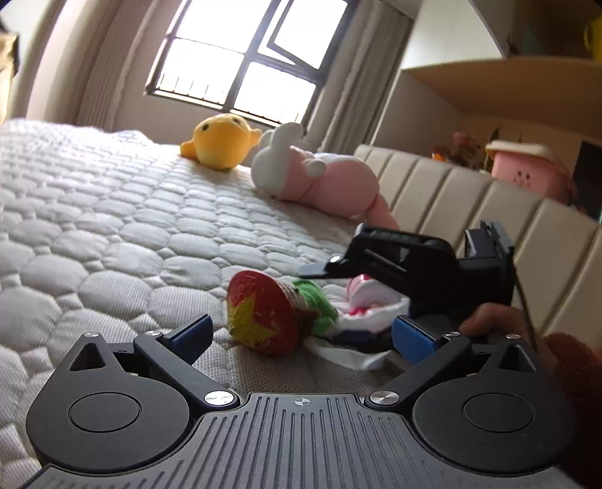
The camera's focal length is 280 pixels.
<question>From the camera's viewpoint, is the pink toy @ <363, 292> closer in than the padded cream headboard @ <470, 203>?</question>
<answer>yes</answer>
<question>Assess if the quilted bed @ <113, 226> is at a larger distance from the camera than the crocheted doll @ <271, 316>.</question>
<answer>yes</answer>
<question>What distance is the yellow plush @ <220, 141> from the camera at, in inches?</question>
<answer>33.7 inches</answer>
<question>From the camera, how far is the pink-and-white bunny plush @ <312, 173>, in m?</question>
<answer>0.732 metres</answer>
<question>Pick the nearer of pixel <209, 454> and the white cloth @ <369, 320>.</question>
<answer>pixel <209, 454></answer>
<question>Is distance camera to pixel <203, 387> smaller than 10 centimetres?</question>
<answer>yes</answer>
